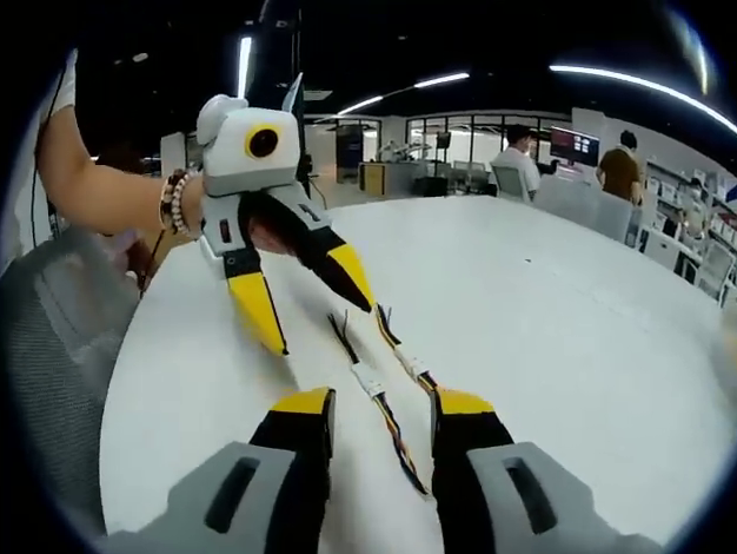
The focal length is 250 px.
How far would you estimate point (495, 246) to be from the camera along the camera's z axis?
0.403 meters

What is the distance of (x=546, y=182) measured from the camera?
809 millimetres

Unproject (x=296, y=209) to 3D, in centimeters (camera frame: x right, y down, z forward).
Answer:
(-5.5, -5.1, 17.9)

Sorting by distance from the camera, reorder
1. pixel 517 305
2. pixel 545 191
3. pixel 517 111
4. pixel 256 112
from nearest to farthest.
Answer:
pixel 256 112 < pixel 517 305 < pixel 545 191 < pixel 517 111

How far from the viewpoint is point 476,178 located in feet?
15.484

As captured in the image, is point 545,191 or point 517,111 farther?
point 517,111

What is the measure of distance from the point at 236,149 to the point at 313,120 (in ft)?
21.117

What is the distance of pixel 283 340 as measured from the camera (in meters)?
0.125

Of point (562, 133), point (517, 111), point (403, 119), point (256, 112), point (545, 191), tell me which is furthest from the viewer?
point (403, 119)

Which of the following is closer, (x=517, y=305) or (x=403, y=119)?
(x=517, y=305)

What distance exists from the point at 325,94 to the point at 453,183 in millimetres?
3544

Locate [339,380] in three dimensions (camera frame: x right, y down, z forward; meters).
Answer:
(-0.021, 0.075, 0.170)

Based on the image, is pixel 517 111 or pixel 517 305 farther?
pixel 517 111

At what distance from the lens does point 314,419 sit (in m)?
0.081

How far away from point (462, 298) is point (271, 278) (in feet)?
0.782

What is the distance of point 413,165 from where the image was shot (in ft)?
15.497

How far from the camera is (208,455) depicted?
103 millimetres

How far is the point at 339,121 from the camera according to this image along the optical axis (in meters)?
5.264

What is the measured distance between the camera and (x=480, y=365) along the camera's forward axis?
6.84 inches

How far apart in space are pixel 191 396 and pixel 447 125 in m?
6.508

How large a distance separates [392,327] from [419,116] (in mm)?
6675

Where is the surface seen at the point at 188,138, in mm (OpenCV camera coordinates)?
(-4283, -3286, 4042)

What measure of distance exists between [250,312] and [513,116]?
657.3 cm
